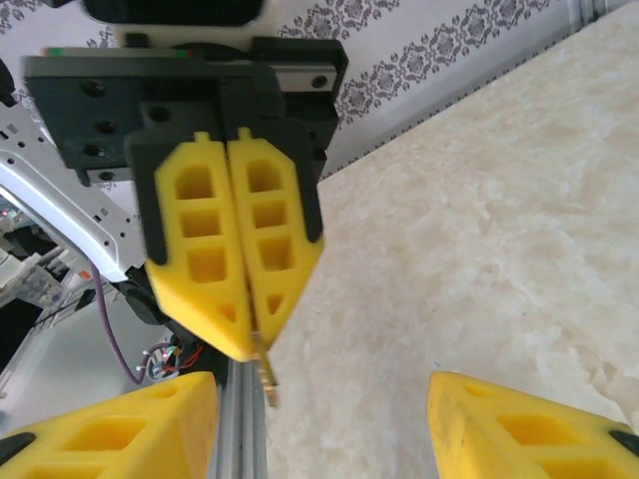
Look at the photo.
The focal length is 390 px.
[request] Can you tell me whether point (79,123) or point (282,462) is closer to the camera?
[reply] point (79,123)
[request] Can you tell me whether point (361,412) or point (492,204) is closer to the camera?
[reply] point (361,412)
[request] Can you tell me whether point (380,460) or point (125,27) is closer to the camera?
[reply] point (125,27)
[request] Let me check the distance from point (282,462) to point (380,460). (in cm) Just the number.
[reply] 9.3
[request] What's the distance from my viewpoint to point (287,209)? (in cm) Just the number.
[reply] 11.8
